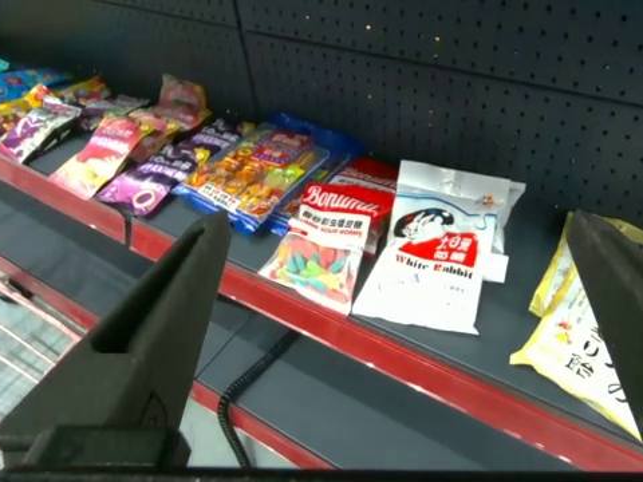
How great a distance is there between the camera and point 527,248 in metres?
0.544

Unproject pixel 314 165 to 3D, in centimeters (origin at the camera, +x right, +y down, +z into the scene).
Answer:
(-0.9, -11.2, 66.0)

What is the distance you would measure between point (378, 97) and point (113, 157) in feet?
1.423

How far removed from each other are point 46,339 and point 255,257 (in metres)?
0.836

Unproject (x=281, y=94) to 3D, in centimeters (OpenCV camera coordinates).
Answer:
(-6.3, -24.2, 73.8)

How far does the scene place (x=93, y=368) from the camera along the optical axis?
0.077m

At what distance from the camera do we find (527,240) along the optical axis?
0.556 m

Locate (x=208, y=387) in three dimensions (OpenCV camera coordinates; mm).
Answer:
(-220, 291, 895)

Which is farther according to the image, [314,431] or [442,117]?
[314,431]

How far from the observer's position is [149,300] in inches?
3.64

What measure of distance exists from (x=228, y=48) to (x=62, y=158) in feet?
1.129

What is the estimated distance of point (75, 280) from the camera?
45.86 inches

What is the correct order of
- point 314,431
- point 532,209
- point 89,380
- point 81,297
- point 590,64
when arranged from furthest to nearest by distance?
point 81,297 > point 314,431 > point 532,209 > point 590,64 > point 89,380

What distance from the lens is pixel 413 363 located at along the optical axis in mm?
461

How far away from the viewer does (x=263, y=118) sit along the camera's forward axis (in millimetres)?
803

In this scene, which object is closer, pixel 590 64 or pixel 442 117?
pixel 590 64

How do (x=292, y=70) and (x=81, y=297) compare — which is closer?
(x=292, y=70)

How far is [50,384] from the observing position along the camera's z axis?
0.074 meters

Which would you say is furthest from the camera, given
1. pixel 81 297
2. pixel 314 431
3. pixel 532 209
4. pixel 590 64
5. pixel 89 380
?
pixel 81 297

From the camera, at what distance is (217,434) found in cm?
91.1

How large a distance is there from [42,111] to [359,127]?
591 mm

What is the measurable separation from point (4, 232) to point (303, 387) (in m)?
1.003

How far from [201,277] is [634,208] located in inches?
23.35
